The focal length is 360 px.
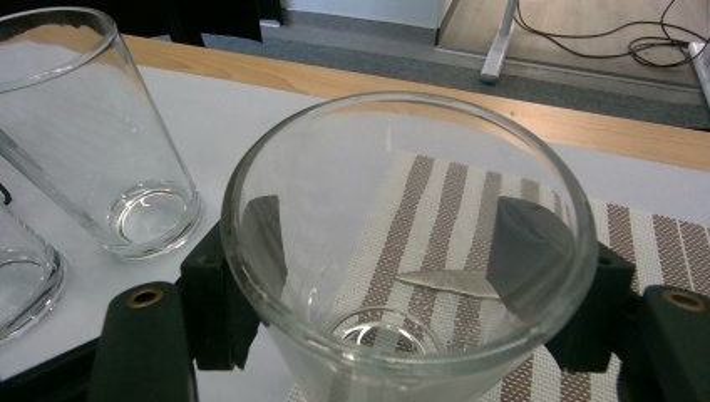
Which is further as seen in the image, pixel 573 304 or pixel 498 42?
pixel 498 42

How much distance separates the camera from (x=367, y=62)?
5.040 ft

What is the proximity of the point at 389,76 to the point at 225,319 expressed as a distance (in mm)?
1495

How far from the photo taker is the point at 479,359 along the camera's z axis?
0.05 metres

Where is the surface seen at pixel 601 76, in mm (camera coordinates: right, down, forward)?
(964, -482, 1395)

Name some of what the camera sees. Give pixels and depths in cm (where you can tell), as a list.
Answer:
- striped mat (637, 243): 19.0 cm
- glass (402, 243)

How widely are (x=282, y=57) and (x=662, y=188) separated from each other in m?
1.60

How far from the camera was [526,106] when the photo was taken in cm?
30.1

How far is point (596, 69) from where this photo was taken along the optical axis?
4.671 ft

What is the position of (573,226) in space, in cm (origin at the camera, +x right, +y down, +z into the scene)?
(4.6, 0.5, 7.5)

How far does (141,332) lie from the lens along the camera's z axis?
5.8 cm

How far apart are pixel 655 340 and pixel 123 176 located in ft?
0.60

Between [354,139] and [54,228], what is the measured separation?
208mm

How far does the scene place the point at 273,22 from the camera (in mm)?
1797

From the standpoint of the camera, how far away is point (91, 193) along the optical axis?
154 millimetres

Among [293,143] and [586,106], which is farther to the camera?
[586,106]

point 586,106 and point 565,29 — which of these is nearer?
point 586,106

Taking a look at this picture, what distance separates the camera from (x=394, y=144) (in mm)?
117
